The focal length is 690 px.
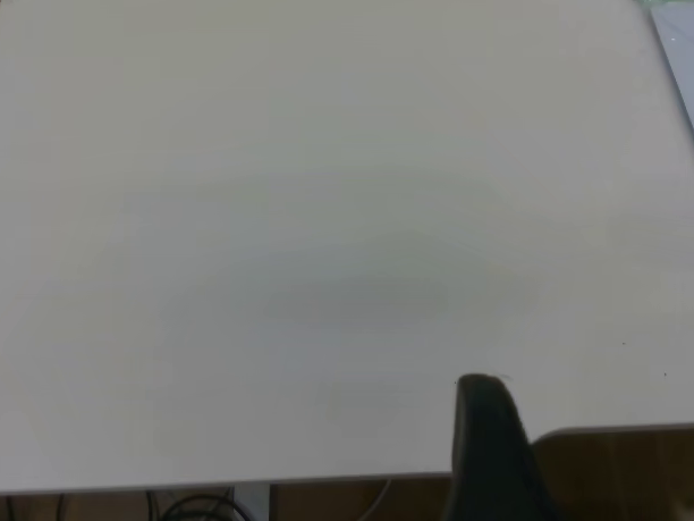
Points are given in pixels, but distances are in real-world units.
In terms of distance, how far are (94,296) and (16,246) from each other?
0.08 metres

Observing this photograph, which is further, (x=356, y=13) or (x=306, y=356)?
(x=356, y=13)

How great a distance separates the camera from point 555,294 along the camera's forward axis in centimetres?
49.7

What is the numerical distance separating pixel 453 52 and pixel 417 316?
0.24m

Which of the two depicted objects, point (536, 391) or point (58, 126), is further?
point (58, 126)

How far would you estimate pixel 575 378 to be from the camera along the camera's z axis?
0.47 metres

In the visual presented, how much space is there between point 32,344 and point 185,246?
12.7 centimetres

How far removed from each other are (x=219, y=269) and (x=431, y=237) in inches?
6.33

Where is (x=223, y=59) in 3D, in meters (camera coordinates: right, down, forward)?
(-0.106, -0.174, 0.605)

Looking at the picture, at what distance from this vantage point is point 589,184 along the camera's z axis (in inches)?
21.01

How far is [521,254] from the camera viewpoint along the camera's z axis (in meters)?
0.51

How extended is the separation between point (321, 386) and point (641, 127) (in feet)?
1.06

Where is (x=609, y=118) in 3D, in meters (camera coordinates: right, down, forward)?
(0.209, -0.113, 0.558)

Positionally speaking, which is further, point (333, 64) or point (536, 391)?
point (333, 64)

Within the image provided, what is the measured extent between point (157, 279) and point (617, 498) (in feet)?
3.01

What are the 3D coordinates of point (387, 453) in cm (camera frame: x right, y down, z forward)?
(2.6, 12.7, 45.6)

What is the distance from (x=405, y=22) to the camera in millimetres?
613

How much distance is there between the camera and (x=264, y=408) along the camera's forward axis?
1.552 feet

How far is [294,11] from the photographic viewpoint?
62.5 centimetres

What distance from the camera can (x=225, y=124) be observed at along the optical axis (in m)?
0.58

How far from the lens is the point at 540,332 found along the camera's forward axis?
1.592 feet
